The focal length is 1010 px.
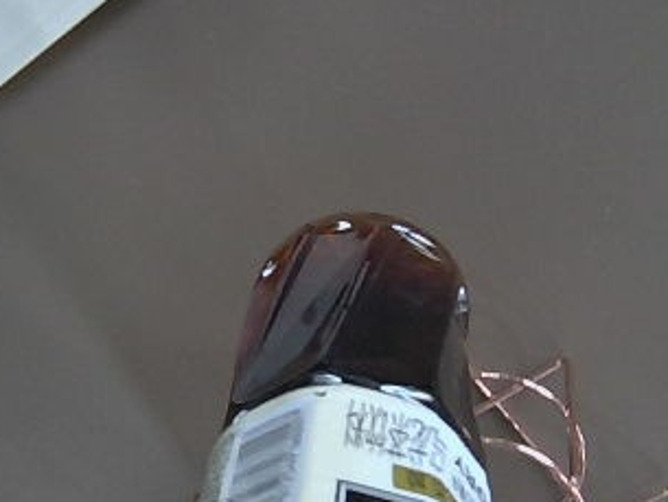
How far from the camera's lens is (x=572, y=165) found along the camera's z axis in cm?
46.9

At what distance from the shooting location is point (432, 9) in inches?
17.86

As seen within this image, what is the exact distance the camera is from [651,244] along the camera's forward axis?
0.48 meters

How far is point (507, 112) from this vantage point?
18.31 inches

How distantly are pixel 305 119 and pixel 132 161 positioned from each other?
9.2cm

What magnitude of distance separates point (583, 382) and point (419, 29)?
189mm

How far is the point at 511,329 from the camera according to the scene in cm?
50.5

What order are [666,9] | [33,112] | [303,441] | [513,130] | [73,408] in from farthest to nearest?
[73,408] → [33,112] → [513,130] → [666,9] → [303,441]

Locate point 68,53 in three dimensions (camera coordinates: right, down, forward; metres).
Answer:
(-0.129, -0.096, 0.492)

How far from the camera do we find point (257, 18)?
46.9 centimetres

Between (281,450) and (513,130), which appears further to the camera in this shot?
(513,130)

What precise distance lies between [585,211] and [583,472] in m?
0.14

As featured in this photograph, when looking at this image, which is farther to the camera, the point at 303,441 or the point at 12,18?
the point at 12,18

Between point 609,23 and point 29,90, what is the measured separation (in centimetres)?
27.1

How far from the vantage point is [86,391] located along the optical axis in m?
0.57

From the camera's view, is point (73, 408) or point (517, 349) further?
point (73, 408)

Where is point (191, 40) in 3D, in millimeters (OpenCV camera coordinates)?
(-67, -98, 478)

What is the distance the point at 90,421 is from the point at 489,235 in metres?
0.26

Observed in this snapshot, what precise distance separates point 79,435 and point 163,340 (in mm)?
91

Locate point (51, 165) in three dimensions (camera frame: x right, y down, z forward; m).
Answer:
(-0.146, -0.045, 0.517)

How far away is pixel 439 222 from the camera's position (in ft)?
1.61

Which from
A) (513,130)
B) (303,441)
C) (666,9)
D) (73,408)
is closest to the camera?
(303,441)

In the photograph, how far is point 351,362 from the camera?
9.03 inches
